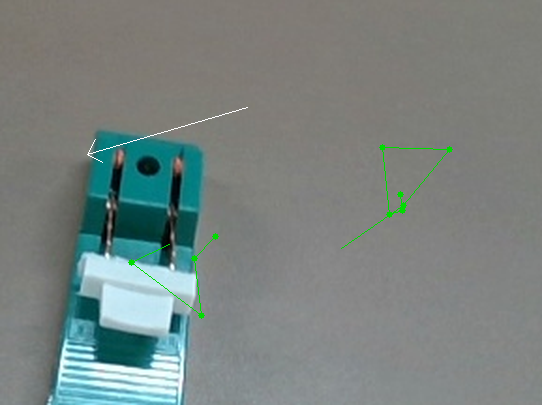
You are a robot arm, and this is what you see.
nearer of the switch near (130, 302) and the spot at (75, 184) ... switch near (130, 302)
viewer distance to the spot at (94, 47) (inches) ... 13
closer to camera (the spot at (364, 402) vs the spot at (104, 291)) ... spot at (104, 291)
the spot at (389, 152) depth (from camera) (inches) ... 14
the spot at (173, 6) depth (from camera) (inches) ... 14
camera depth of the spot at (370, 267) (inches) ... 12
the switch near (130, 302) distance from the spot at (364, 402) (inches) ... 4
